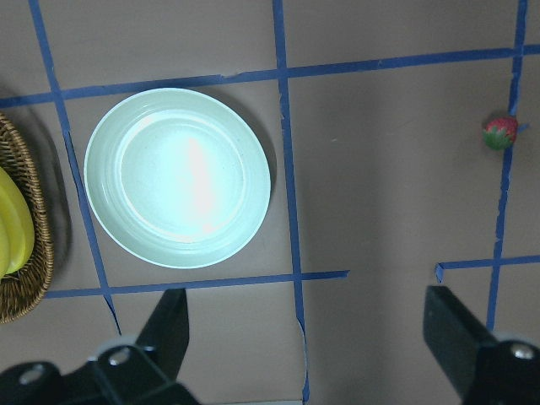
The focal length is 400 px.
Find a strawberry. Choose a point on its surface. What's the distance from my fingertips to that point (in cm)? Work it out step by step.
Where the fingertips would meet: at (305, 296), depth ≈ 15.9 cm
Strawberry: at (501, 131), depth ≈ 39.7 cm
Forward = object depth - fingertip depth = 39.7 - 15.9 = 23.8 cm
Right of the fingertips ≈ 21.5 cm
Down from the fingertips ≈ -10.9 cm
Total distance = sqrt(forward^2 + right^2 + down^2) = sqrt(23.8^2 + 21.5^2 + (-10.9)^2) = 33.9 cm
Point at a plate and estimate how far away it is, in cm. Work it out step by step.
Location: (177, 175)
Opposite edges: (84, 178), (269, 178)
Apparent size = 269 - 84 = 185 px
Real size ≈ 19.7 cm
Distance from the camera = focal length * real size / apparent size = 400 * 19.7 / 185 = 42.6 cm
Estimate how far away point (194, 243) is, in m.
0.457
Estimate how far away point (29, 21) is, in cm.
39.0
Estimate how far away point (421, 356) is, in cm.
51.9
